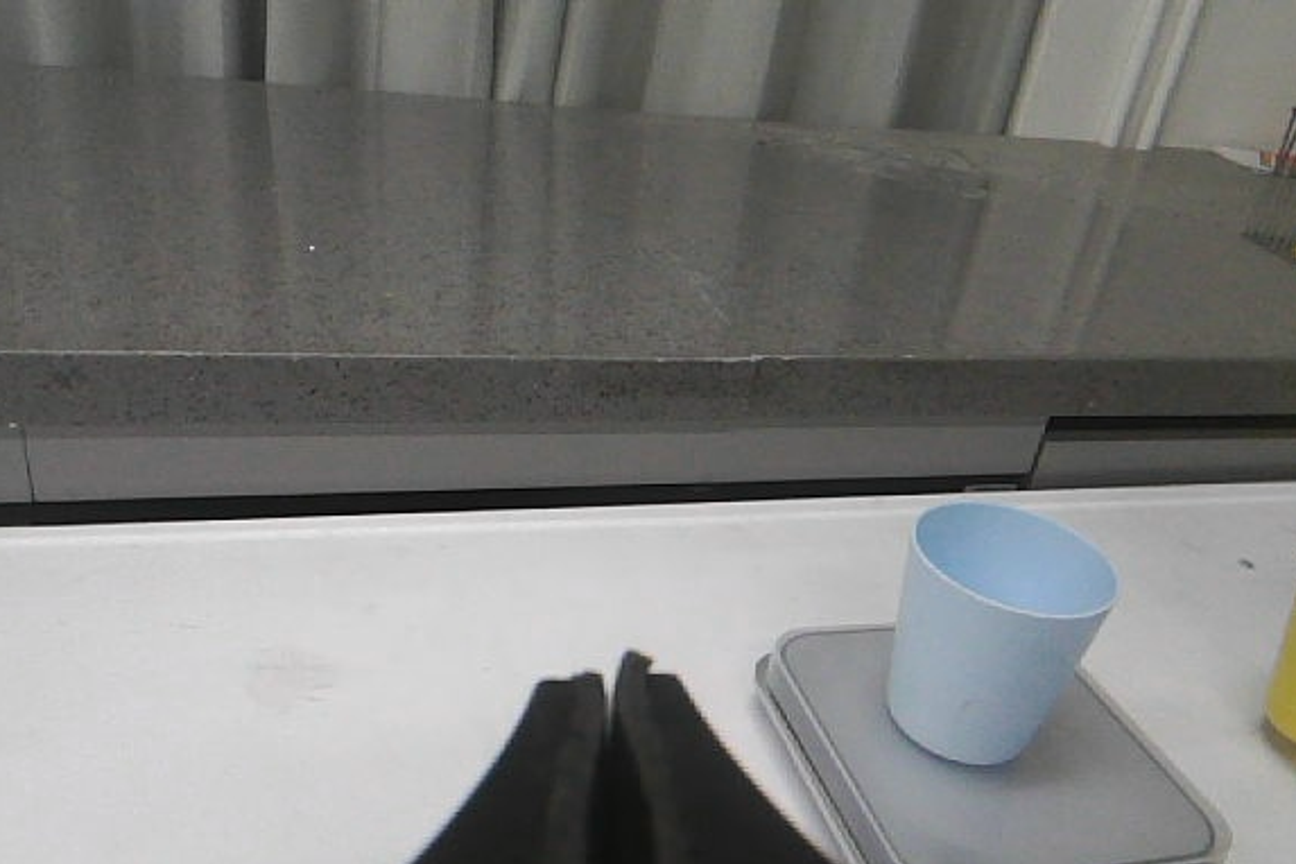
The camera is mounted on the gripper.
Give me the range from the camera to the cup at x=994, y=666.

about 40.0 cm

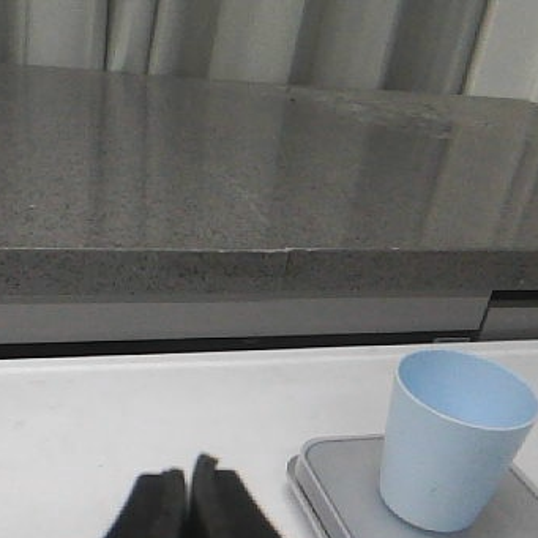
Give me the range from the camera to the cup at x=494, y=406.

about 43.9 cm

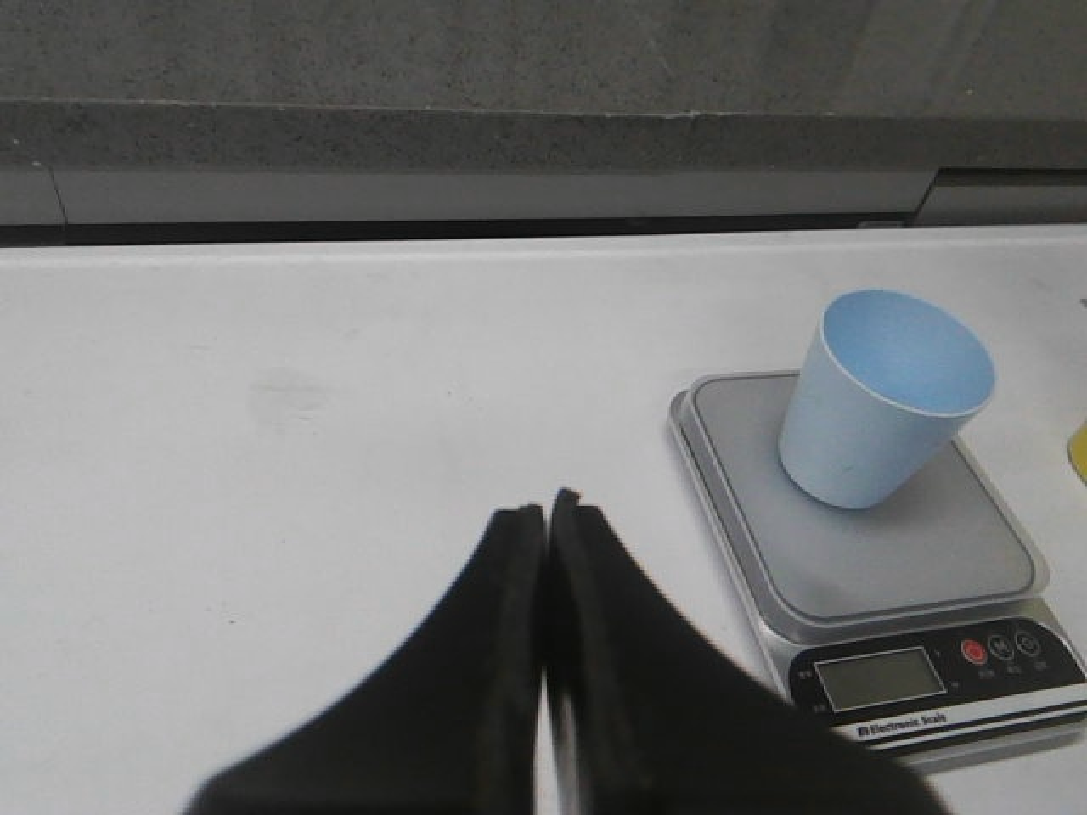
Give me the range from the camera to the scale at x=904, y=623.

about 36.8 cm

